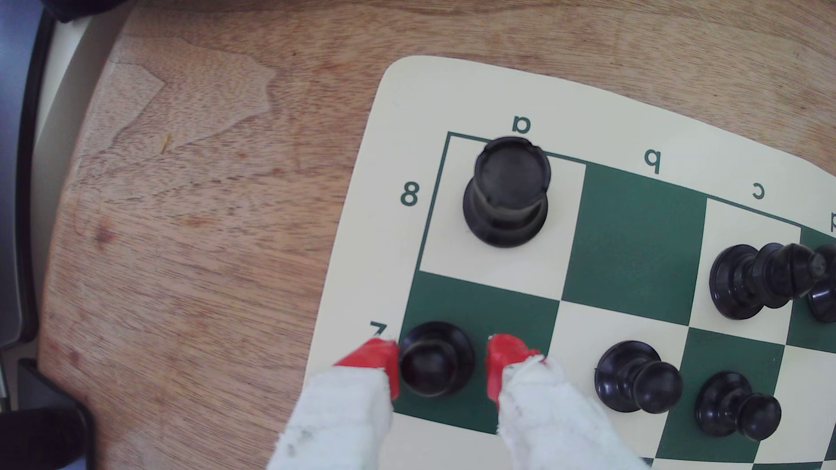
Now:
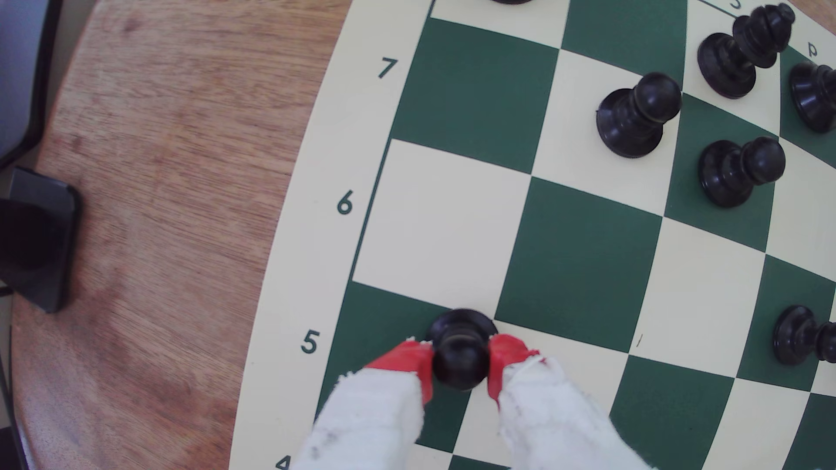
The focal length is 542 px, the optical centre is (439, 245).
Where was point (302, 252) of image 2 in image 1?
out of view
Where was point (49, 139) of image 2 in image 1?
[46, 343]
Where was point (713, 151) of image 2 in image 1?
[714, 388]
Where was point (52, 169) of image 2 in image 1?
[55, 376]
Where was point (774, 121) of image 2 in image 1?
[783, 327]
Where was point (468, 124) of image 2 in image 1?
[463, 392]
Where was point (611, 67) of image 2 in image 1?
[614, 311]
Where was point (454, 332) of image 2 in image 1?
on the gripper
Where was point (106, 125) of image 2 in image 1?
[99, 349]
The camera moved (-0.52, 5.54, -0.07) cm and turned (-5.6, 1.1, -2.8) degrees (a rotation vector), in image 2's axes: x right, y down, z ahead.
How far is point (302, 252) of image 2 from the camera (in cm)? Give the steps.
Same point in image 1: out of view, so can't triangulate
Depth ≈ 13.6 cm
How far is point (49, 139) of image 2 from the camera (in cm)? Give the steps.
Same point in image 1: (46, 343)
Lens distortion: too large to triangulate
Depth ≈ 14.4 cm
